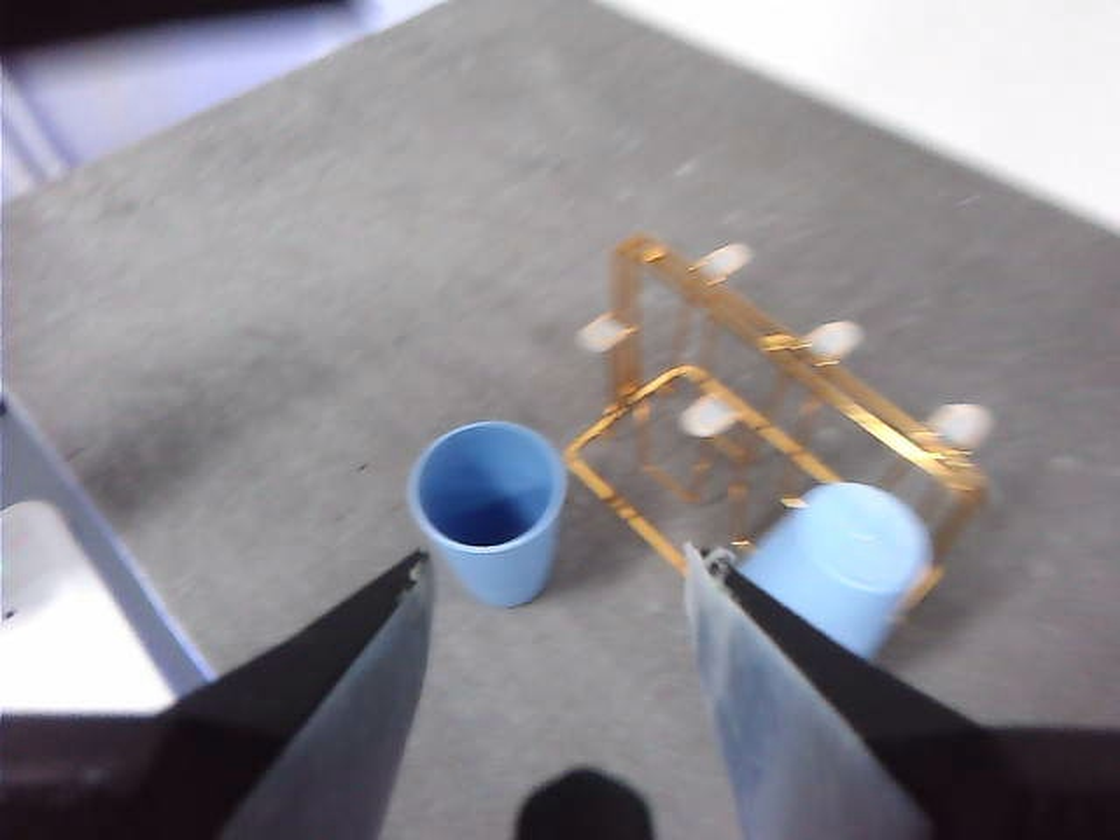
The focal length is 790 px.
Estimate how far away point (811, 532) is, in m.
0.36
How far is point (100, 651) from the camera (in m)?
0.48
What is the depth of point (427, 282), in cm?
66.5
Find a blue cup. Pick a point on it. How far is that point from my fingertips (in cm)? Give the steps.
Where the fingertips would meet: pixel (573, 569), depth ≈ 13.4 cm
Blue cup: pixel (487, 485), depth ≈ 48.7 cm
Ahead = object depth - fingertip depth = 48.7 - 13.4 = 35.3 cm
Right of the fingertips ≈ -5.3 cm
Down from the fingertips ≈ 1.6 cm
Straight-line distance = sqrt(ahead^2 + right^2 + down^2) = sqrt(35.3^2 + (-5.3)^2 + 1.6^2) = 35.7 cm
